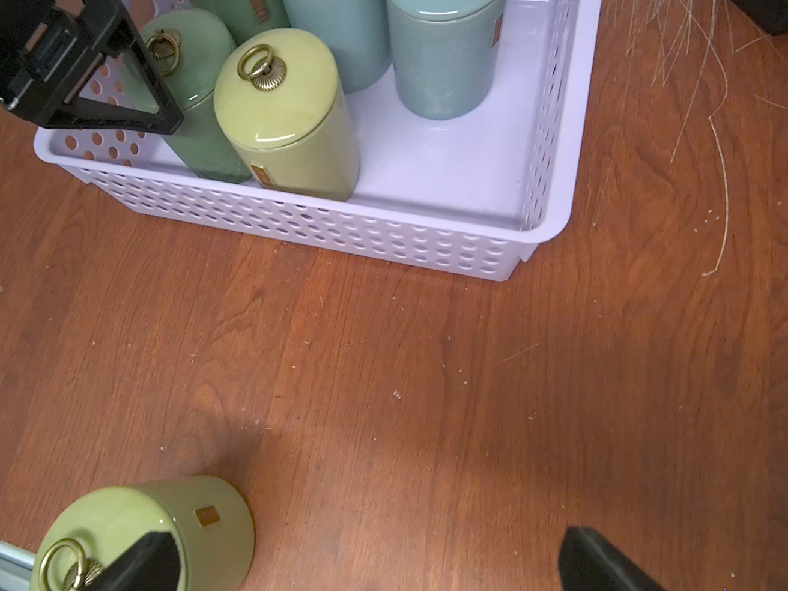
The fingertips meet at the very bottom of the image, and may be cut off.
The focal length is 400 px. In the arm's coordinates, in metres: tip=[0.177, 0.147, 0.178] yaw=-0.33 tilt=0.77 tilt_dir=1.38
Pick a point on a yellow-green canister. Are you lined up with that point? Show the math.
Yellow-green canister: at (163, 519)
Spot straight below the gripper: (409, 494)
Gap right in the picture ≈ -0.112 m
Gap up in the picture ≈ -0.007 m
Picture right, in the arm's axes = (cos(yaw), sin(yaw)) = (cos(-0.33), sin(-0.33)) = (0.946, -0.324)
Picture up, in the arm's axes = (-sin(yaw), cos(yaw)) = (0.324, 0.946)
Move = gap right * picture right + gap up * picture up = -0.112 * (0.946, -0.324) + (-0.007) * (0.324, 0.946) = (-0.108, 0.030) m
Target = tip + move = (0.177, 0.147) + (-0.108, 0.030) = (0.069, 0.177) m
Length of the move = sqrt((-0.108)^2 + 0.030^2) = 0.112 m
Lined up (within 0.02 m)? 0.112 >= 0.02, so no
